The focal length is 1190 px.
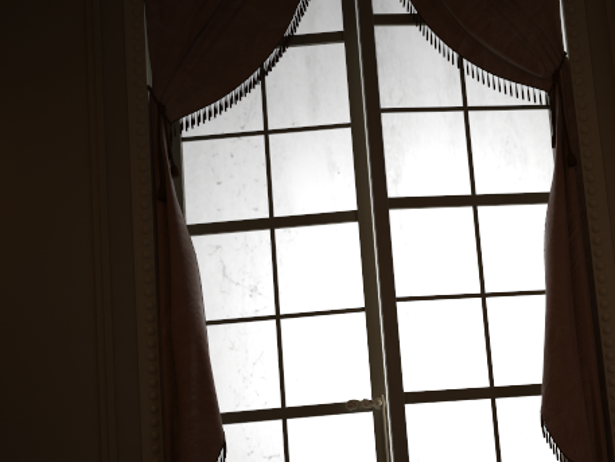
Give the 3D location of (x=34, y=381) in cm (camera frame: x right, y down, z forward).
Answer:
(-78, 44, 352)

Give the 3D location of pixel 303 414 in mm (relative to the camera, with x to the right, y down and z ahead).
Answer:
(-14, 574, 3739)

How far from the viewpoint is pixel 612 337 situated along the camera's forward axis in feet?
11.2

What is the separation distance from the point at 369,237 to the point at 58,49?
1.11 metres

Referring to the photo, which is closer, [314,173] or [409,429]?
[409,429]

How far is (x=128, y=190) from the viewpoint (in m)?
3.72

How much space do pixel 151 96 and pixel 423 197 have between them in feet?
2.93

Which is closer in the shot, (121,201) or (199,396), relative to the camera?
(199,396)

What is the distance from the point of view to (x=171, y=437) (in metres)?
3.44

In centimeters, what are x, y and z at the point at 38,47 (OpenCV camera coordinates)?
(-81, -55, 381)

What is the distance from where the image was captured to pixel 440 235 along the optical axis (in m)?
3.77

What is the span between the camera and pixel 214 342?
3.85m

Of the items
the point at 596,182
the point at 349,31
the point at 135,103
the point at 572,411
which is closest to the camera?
the point at 572,411

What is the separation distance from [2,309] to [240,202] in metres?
0.84

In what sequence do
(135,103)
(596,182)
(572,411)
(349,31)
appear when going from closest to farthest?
1. (572,411)
2. (596,182)
3. (135,103)
4. (349,31)

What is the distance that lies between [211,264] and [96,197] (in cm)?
45

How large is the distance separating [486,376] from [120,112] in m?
1.38

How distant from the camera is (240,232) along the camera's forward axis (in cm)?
393

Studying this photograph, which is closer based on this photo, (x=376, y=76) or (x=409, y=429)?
(x=409, y=429)

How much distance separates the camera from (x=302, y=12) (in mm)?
3897

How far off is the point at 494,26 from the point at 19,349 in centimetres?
172

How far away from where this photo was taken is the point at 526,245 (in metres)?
3.78

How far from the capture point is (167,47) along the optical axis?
386 centimetres
